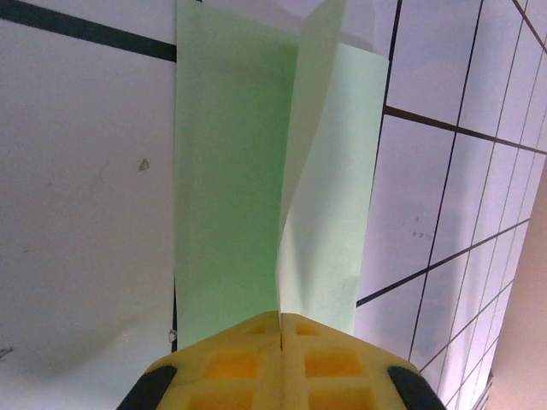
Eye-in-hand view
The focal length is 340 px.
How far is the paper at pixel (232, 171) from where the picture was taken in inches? Roughly 4.1 inches from the viewpoint.
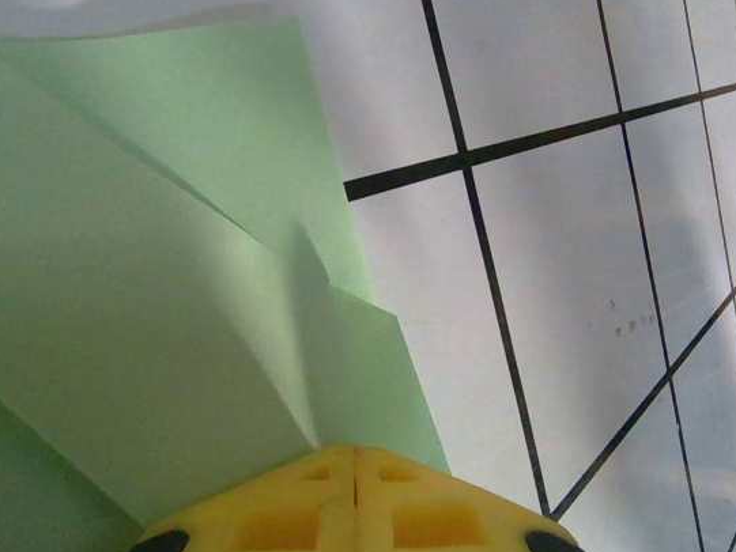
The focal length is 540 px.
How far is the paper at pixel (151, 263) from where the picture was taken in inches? Roughly 2.9 inches from the viewpoint.
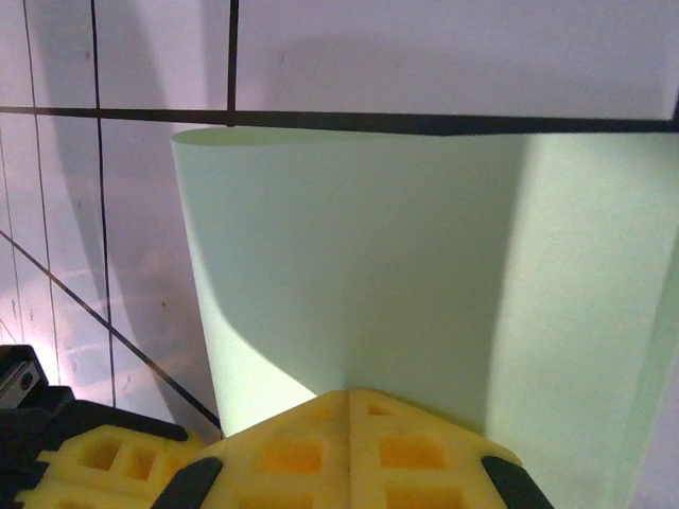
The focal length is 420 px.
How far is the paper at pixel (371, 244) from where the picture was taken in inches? Roughly 3.1 inches from the viewpoint.
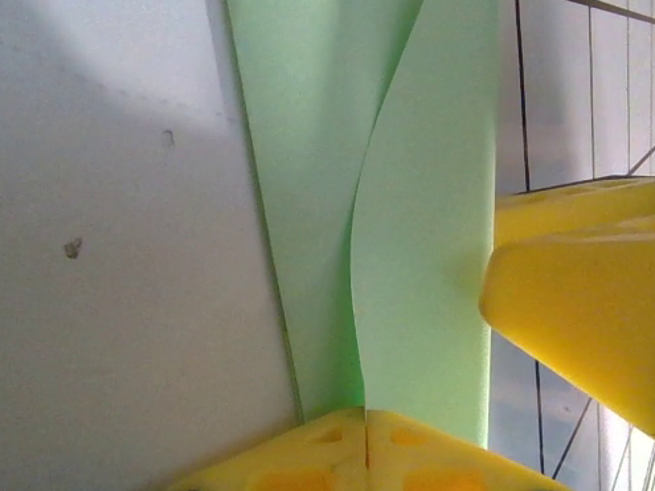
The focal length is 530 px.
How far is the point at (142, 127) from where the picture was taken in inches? Roughly 2.7 inches from the viewpoint.
